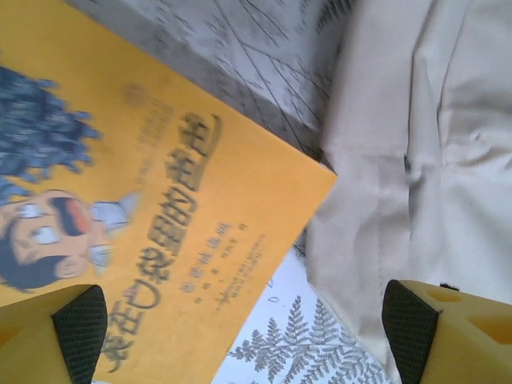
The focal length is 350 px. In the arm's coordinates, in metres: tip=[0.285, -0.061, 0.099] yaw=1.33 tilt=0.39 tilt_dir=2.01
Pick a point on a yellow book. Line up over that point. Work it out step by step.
Yellow book: pixel (101, 172)
Spot straight below the gripper: (195, 216)
Offset right in the picture: about -0.039 m
Offset up in the picture: about 0.023 m
Picture right, in the arm's axes = (cos(yaw), sin(yaw)) = (cos(1.33), sin(1.33)) = (0.238, 0.971)
Picture up, in the arm's axes = (-sin(yaw), cos(yaw)) = (-0.971, 0.238)
Move = offset right * picture right + offset up * picture up = -0.039 * (0.238, 0.971) + 0.023 * (-0.971, 0.238) = (-0.032, -0.032) m
Goal = tip + move = (0.285, -0.061) + (-0.032, -0.032) = (0.253, -0.093) m
Distance to move = sqrt((-0.032)^2 + (-0.032)^2) = 0.045 m
Lined up to begin with (within 0.02 m)? 0.045 >= 0.02, so no
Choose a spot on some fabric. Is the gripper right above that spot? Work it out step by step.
Fabric: pixel (421, 139)
Spot straight below the gripper: (195, 216)
Offset right in the picture: about 0.127 m
Offset up in the picture: about 0.029 m
Picture right, in the arm's axes = (cos(yaw), sin(yaw)) = (cos(1.33), sin(1.33)) = (0.238, 0.971)
Picture up, in the arm's axes = (-sin(yaw), cos(yaw)) = (-0.971, 0.238)
Move = offset right * picture right + offset up * picture up = 0.127 * (0.238, 0.971) + 0.029 * (-0.971, 0.238) = (0.002, 0.130) m
Goal = tip + move = (0.285, -0.061) + (0.002, 0.130) = (0.287, 0.069) m
Distance to move = sqrt(0.002^2 + 0.130^2) = 0.130 m
Lined up (within 0.02 m)? 0.130 >= 0.02, so no
